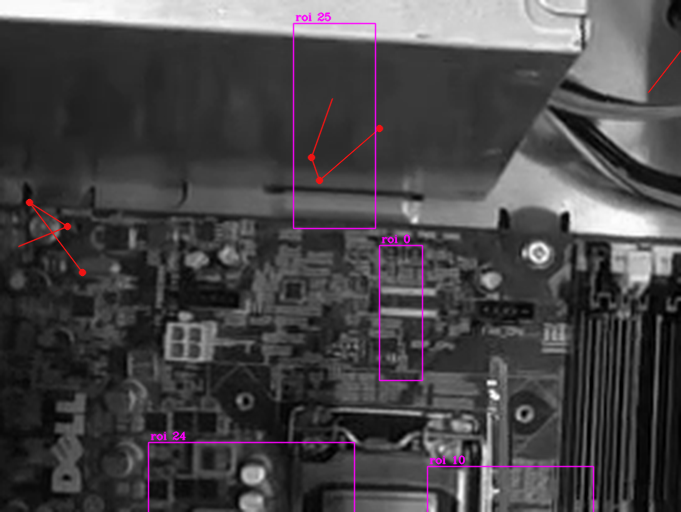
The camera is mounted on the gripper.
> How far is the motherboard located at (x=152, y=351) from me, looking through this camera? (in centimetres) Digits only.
26.8
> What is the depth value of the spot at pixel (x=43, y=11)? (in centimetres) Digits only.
13.0
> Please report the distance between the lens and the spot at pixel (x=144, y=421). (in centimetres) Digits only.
26.8
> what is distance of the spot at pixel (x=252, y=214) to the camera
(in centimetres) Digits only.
27.7
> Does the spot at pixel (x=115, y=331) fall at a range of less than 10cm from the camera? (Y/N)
N
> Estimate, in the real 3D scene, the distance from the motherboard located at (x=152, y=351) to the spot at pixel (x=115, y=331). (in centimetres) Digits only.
1.1
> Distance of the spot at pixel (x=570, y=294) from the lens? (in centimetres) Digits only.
26.3
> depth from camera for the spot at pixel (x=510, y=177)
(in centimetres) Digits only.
27.7
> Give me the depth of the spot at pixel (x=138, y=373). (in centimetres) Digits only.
26.3
